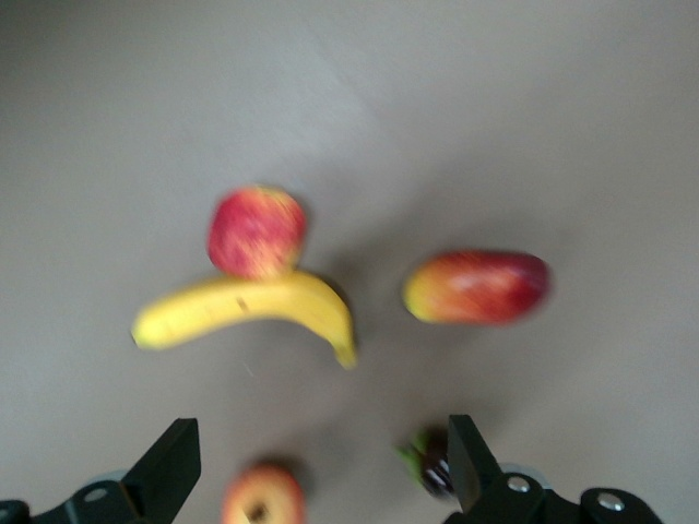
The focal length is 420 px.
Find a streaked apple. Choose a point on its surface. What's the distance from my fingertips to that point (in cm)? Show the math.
Where the fingertips would meet: at (326, 426), depth ≈ 16.4 cm
Streaked apple: at (257, 231), depth ≈ 30.5 cm
Forward = object depth - fingertip depth = 30.5 - 16.4 = 14.1 cm
Right of the fingertips ≈ -5.9 cm
Down from the fingertips ≈ -8.7 cm
Distance = √(forward² + right² + down²) = √(14.1² + (-5.9)² + (-8.7)²) = 17.6 cm
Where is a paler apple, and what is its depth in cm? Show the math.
Position in the image: (261, 497)
Edge pixels: (226, 493), (304, 493)
Size in pixels = 304 - 226 = 78 px
True size ≈ 7.0 cm
Distance = focal length × true size / size in pixels = 420 × 7.0 / 78 = 37.7 cm
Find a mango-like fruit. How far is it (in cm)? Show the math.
Position in the image: (478, 287)
Edge pixels: (404, 287), (549, 287)
Size in pixels = 549 - 404 = 145 px
True size ≈ 12.0 cm
Distance = focal length × true size / size in pixels = 420 × 12.0 / 145 = 34.8 cm
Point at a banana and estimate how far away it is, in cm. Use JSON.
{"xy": [250, 312], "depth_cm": 34.7}
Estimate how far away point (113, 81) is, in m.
0.330
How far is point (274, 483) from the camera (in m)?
0.378
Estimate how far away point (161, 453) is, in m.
0.123
